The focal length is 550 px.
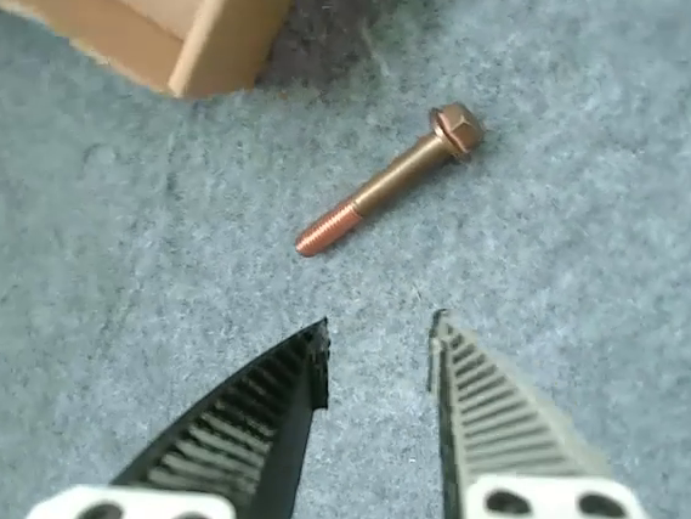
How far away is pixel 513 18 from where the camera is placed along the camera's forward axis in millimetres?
161

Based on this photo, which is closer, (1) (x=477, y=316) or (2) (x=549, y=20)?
(2) (x=549, y=20)

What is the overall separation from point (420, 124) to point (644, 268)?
0.09 meters

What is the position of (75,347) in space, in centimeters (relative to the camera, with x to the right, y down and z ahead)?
(-11.9, 3.9, 24.7)

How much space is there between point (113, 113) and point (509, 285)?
0.16 m

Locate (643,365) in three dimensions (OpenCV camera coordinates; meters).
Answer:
(0.104, 0.037, 0.191)

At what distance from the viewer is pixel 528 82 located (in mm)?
166

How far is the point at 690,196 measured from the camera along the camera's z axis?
0.17 metres

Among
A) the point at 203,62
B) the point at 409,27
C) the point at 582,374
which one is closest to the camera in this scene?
the point at 203,62

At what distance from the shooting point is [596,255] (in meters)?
0.18

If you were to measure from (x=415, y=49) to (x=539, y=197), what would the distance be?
0.204ft

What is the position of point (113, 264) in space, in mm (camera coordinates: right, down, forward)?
(-94, 2, 227)

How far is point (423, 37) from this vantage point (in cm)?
16.9

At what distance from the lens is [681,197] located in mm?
168

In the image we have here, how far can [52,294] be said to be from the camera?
0.24 m

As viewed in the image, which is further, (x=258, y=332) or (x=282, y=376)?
(x=258, y=332)

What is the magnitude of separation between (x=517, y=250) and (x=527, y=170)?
28 mm

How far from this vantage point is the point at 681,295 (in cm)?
17.9

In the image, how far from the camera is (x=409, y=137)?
180 millimetres

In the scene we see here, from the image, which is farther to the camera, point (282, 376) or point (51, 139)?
point (51, 139)

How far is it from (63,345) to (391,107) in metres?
0.18

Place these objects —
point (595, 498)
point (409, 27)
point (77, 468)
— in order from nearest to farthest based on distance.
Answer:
point (595, 498)
point (409, 27)
point (77, 468)

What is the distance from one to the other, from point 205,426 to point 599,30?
149 mm
